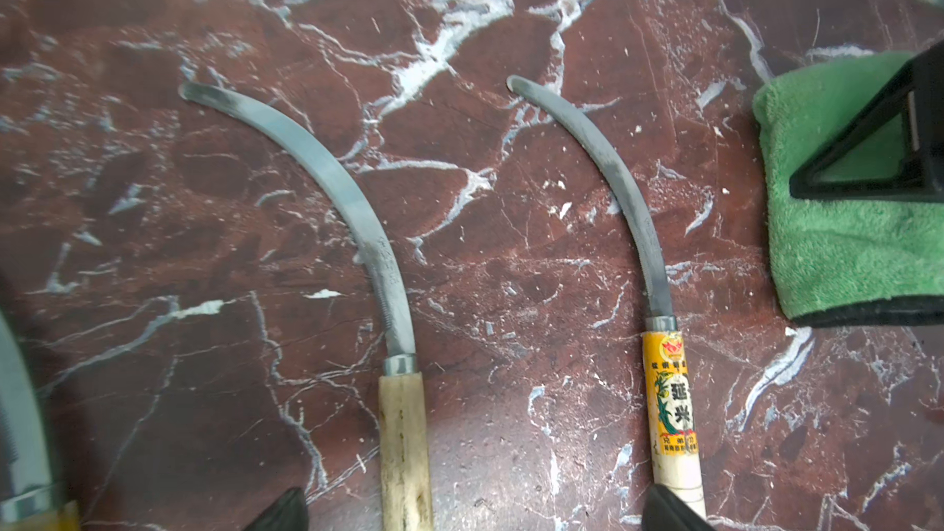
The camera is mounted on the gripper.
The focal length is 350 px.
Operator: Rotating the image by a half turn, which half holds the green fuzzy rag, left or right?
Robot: Left.
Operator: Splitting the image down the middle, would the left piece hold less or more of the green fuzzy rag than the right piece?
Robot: Less.
